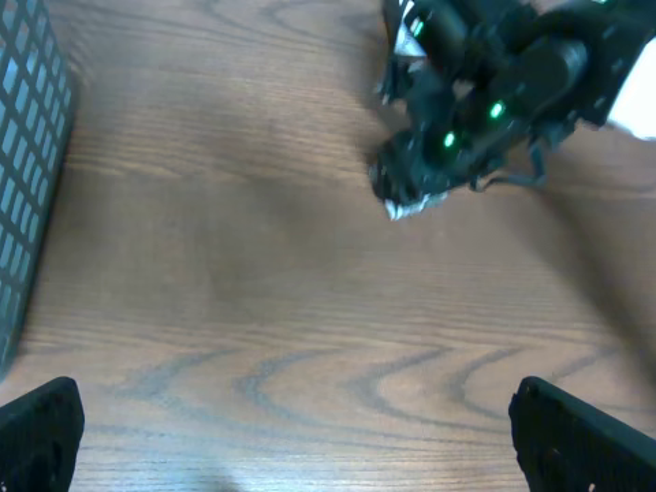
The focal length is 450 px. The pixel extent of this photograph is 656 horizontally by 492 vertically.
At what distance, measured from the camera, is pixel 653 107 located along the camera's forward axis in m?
0.248

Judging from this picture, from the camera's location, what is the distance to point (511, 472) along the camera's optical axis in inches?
17.46

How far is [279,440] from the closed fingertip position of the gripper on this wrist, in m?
0.348

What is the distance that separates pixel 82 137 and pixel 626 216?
2.146 feet

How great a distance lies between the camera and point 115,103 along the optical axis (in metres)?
0.488

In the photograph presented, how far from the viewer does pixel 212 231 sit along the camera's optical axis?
1.513 ft

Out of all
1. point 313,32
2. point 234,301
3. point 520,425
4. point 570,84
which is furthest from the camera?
point 313,32

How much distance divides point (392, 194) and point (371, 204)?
5.3cm

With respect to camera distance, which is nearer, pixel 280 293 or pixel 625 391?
pixel 280 293

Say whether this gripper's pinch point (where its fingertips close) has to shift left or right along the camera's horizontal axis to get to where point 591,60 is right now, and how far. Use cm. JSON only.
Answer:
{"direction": "right", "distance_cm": 15.4}

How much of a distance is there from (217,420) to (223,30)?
46.1 centimetres

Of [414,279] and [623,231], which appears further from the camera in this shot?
[623,231]

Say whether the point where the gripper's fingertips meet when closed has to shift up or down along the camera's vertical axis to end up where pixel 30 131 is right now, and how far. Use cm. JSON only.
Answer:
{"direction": "up", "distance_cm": 12.7}

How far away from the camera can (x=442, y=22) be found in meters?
0.321

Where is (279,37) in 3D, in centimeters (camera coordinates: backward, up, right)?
(-56.6, 26.8, -6.3)

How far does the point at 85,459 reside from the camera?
0.368m

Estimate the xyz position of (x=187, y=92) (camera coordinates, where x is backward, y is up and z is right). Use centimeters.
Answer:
(-51.2, 18.2, -16.6)

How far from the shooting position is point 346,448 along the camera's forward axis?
1.373ft

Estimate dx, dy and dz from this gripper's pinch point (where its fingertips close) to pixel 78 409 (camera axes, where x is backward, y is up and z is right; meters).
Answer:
(0.002, -0.002, -0.046)

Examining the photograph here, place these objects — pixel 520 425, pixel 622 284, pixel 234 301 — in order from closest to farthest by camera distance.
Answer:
1. pixel 520 425
2. pixel 234 301
3. pixel 622 284

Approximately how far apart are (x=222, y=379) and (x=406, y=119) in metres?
0.375

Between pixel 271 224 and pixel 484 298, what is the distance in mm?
246

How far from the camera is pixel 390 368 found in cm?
45.3

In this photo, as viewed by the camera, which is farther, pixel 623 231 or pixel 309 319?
pixel 623 231

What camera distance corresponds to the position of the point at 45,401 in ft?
0.258

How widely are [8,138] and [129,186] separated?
157 mm

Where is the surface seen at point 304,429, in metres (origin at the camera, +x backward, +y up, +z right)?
(-0.416, -0.173, -0.023)
